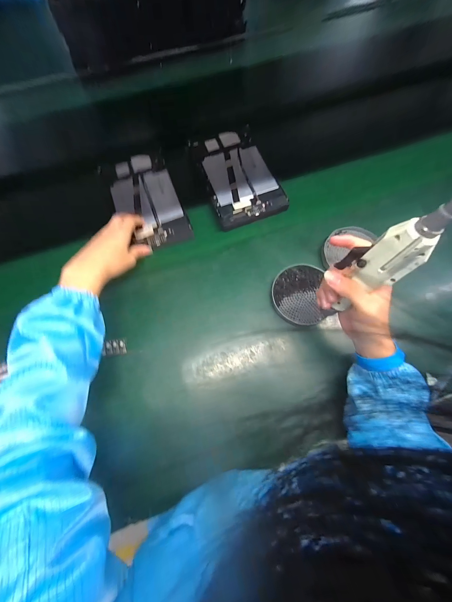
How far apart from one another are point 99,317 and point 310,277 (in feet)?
1.189

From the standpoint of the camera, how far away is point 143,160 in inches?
21.31

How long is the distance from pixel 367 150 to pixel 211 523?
1278mm

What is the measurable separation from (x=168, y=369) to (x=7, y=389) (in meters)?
0.224

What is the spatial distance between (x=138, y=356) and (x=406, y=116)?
56.40 inches

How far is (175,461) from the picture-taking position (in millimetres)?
393

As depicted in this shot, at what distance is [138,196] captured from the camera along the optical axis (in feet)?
1.684

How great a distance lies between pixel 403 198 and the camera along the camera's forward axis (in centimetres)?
40.4

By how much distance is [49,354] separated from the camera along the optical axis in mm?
284

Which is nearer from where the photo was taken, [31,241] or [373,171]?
[373,171]

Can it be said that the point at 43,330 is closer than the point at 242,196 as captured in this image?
Yes

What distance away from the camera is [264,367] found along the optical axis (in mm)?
414

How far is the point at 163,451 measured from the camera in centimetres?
39.4

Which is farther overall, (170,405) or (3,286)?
(3,286)

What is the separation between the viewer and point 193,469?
39.5 cm

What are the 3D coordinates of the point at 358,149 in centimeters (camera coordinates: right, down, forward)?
(56.5, -64.7, 101.2)

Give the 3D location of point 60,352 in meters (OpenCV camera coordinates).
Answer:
(-0.204, 0.063, 0.291)

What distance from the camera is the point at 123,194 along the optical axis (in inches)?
20.28

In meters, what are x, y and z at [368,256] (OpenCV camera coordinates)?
(0.152, -0.047, 0.253)

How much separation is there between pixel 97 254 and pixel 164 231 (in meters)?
0.152

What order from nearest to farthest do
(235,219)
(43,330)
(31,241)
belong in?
(43,330)
(235,219)
(31,241)

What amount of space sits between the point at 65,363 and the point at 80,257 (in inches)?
6.39

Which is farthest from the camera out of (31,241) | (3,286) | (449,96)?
(449,96)
